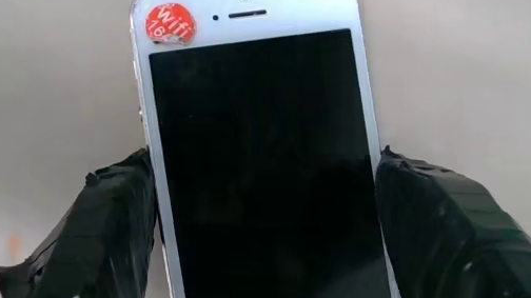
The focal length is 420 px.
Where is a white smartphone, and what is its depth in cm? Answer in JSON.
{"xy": [249, 63], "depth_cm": 9.9}
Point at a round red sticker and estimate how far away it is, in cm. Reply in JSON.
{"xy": [170, 22], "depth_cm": 9.9}
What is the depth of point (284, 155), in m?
0.10
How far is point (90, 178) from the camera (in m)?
0.08
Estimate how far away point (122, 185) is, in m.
0.08
